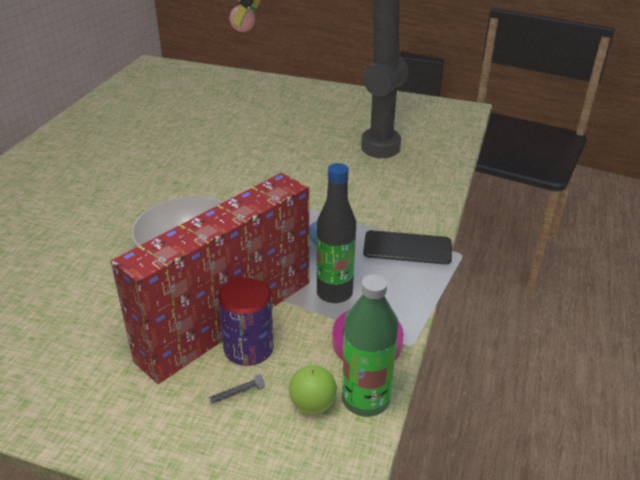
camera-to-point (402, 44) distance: 329.5 cm
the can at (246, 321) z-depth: 91.4 cm
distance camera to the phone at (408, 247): 118.3 cm
